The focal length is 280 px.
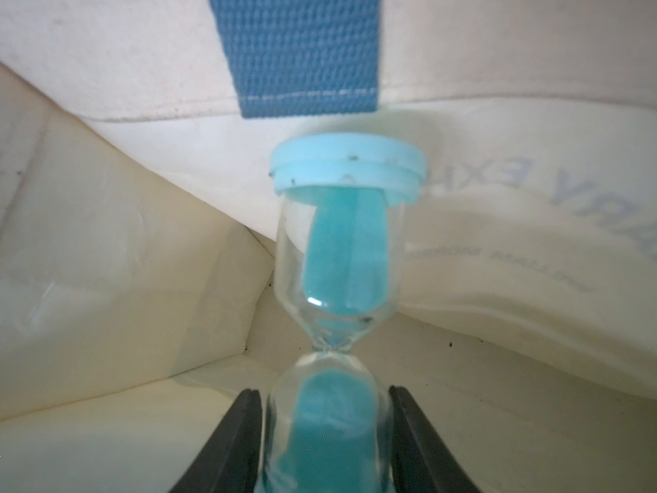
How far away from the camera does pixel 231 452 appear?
67 mm

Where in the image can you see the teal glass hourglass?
[342,257]

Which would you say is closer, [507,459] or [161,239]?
[161,239]

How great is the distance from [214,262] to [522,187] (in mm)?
178

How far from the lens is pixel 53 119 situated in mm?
84

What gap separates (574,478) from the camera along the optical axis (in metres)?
0.190

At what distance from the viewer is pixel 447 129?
0.066 m

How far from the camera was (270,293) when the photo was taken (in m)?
0.266

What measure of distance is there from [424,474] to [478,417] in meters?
0.187

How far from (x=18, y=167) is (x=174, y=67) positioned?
5.8 cm

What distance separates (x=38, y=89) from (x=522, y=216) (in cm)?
14.6

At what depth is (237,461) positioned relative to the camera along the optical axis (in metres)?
0.070

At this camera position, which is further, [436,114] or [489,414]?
[489,414]

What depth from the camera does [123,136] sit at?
0.296 feet

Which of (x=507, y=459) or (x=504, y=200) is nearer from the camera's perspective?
(x=504, y=200)

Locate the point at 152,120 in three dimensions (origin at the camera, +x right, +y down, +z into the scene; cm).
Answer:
(-5.1, -3.4, 7.9)

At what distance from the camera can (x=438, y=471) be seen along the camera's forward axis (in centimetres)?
6.1

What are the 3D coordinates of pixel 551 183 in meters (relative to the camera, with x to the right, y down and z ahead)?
(0.056, -0.015, 0.070)
